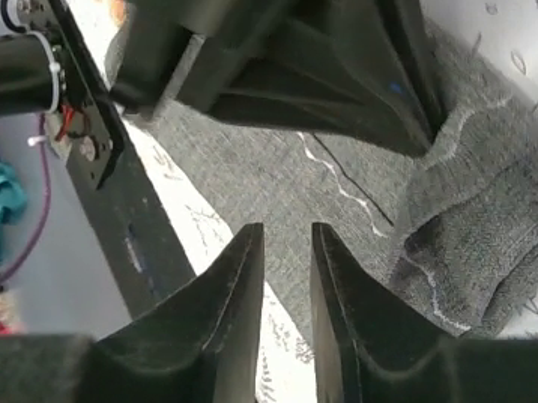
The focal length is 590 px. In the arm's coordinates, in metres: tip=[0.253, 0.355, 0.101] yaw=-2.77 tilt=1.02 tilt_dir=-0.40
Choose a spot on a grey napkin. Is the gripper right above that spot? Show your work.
Grey napkin: at (463, 227)
Going straight down, the gripper lands at: (424, 194)
Error right in the image ≈ 0.009 m
Error up in the image ≈ -0.011 m
Image right, in the arm's axes = (cos(yaw), sin(yaw)) = (cos(-2.77), sin(-2.77)) = (-0.932, -0.363)
Image up, in the arm's axes = (-sin(yaw), cos(yaw)) = (0.363, -0.932)
Move = error right · image right + error up · image up = 0.009 · (-0.932, -0.363) + (-0.011) · (0.363, -0.932) = (-0.012, 0.007) m
Goal = tip + move = (0.253, 0.355) + (-0.012, 0.007) = (0.241, 0.362) m
Length of the move = √((-0.012)² + 0.007²) = 0.014 m
Lined up (within 0.02 m)? 0.014 < 0.02, so yes
